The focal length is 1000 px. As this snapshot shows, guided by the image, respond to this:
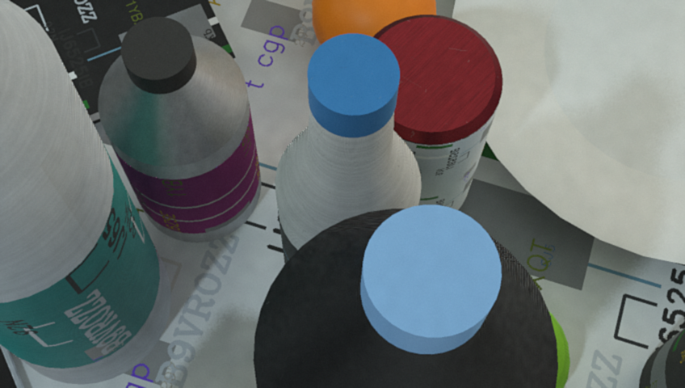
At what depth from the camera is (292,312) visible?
0.889 ft

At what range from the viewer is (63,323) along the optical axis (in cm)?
41.5

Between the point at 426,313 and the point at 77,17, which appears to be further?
the point at 77,17

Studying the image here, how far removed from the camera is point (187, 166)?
450 mm

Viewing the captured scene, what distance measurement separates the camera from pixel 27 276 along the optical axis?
0.358m

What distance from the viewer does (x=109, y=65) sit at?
1.873ft

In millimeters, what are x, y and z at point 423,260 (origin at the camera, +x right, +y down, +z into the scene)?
(18, 14, 217)

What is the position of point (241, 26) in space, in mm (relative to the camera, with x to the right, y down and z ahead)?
(-60, -100, 596)

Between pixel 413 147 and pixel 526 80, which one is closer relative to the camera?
pixel 413 147

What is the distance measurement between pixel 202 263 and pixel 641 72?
10.85 inches

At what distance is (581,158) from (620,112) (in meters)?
0.041

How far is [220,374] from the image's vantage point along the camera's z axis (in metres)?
0.519

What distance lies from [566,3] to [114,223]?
0.329m

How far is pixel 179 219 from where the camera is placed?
1.679ft

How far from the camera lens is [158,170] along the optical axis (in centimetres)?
45.3

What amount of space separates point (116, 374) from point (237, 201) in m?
0.108

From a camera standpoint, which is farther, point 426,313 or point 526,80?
point 526,80

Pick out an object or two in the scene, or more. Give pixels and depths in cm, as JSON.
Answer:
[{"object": "bottle", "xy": [405, 309], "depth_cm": 21.3}]
